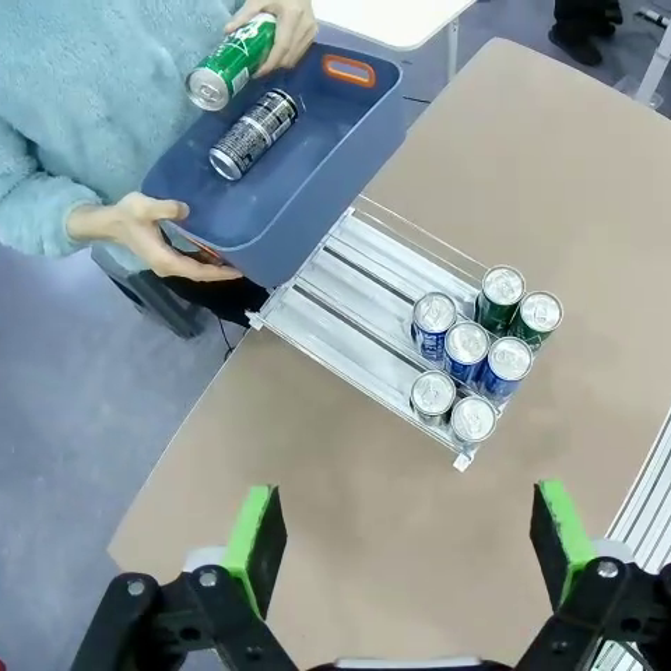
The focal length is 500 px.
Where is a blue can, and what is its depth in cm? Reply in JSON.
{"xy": [508, 364], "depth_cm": 55.9}
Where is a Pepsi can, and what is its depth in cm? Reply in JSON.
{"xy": [467, 343], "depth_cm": 56.7}
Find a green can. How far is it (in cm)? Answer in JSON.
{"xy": [225, 70], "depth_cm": 41.9}
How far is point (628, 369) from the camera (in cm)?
69.8
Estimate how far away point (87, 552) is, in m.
1.429
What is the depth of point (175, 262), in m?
0.474
